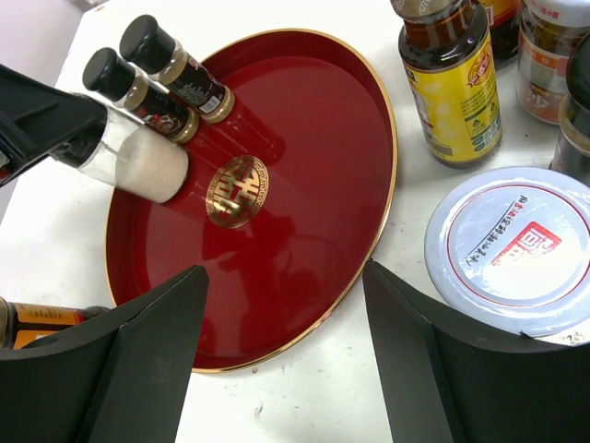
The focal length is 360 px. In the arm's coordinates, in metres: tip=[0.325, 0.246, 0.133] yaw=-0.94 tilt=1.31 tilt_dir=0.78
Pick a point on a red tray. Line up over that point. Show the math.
Red tray: at (305, 120)
Spot straight below the gripper: (372, 309)
Gap right in the picture ≈ -0.040 m
Gap up in the picture ≈ 0.162 m
Picture right, in the arm's axes = (cos(yaw), sin(yaw)) = (cos(-0.94), sin(-0.94)) = (0.590, -0.808)
Picture up, in the arm's axes = (-sin(yaw), cos(yaw)) = (0.808, 0.590)
Move = gap right * picture right + gap up * picture up = -0.040 * (0.590, -0.808) + 0.162 * (0.808, 0.590) = (0.107, 0.128) m
New position = tip + move = (0.325, 0.246) + (0.107, 0.128) = (0.432, 0.374) m
Length of the move = sqrt(0.107^2 + 0.128^2) = 0.167 m
Lined up already (within 0.02 m)? 0.167 >= 0.02, so no
